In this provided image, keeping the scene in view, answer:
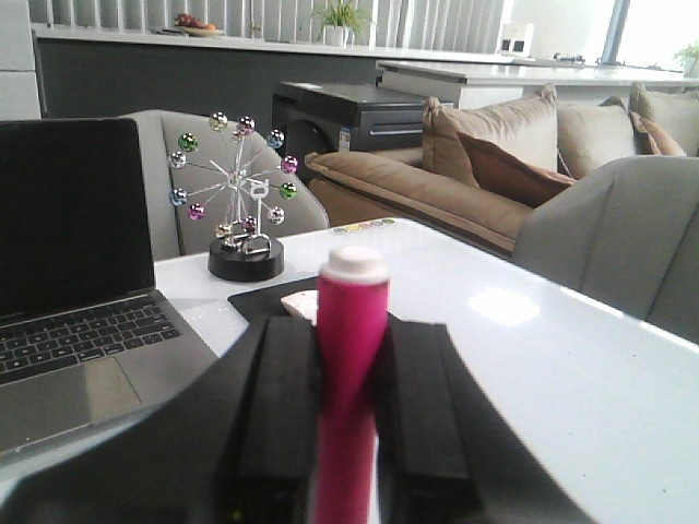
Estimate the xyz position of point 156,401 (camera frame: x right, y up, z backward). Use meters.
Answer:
(-0.171, -0.144, -0.476)

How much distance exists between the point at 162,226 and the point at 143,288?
27.0 centimetres

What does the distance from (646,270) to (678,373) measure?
0.425 meters

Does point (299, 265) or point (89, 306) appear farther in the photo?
point (299, 265)

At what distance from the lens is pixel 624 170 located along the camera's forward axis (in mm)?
1039

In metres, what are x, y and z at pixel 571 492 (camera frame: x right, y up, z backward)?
(0.176, -0.203, -0.430)

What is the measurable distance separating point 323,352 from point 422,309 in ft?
1.976

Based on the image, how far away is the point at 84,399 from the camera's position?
0.471 meters

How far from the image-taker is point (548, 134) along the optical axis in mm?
2291

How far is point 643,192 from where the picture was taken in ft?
3.259

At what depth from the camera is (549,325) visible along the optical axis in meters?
0.685

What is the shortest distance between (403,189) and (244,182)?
939 millimetres

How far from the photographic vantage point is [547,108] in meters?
2.311

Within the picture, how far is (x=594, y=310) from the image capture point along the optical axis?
28.86 inches

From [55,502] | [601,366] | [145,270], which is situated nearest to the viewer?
[55,502]

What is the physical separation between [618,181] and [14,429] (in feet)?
3.349

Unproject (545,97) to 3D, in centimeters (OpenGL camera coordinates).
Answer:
(84.3, 60.6, -233.0)

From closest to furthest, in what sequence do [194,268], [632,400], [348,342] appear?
[348,342] → [632,400] → [194,268]

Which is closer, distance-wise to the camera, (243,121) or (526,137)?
(243,121)

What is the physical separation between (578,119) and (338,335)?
2669 millimetres

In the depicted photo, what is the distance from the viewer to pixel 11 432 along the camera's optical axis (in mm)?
427

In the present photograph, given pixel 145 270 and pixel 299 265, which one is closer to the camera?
pixel 145 270

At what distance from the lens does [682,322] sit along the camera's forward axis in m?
0.946
